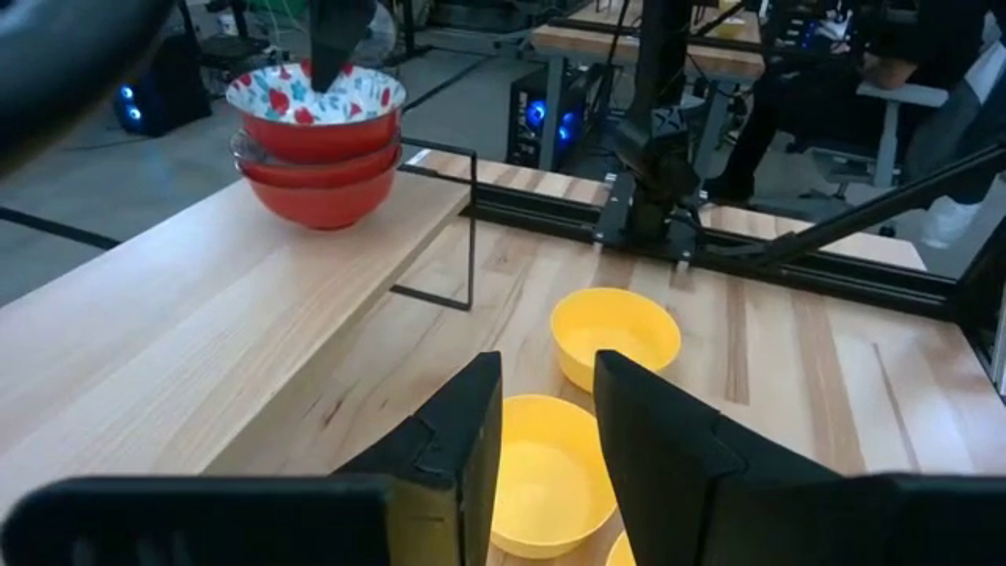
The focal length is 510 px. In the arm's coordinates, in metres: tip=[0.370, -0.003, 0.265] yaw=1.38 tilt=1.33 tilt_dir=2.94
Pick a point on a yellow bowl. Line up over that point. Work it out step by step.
Yellow bowl: at (554, 485)
Going straight down, the gripper lands: below the image
Error right in the image ≈ 0.029 m
Error up in the image ≈ 0.158 m
Image right, in the arm's axes = (cos(yaw), sin(yaw)) = (cos(1.38), sin(1.38)) = (0.190, 0.982)
Image up, in the arm's axes = (-sin(yaw), cos(yaw)) = (-0.982, 0.190)
Move = error right × image right + error up × image up = 0.029 × (0.190, 0.982) + 0.158 × (-0.982, 0.190) = (-0.150, 0.058) m
New position = tip + move = (0.370, -0.003) + (-0.150, 0.058) = (0.220, 0.055) m
Distance to move = √((-0.150)² + 0.058²) = 0.161 m
Lined up to begin with (within 0.02 m)? 0.161 ≥ 0.02, so no
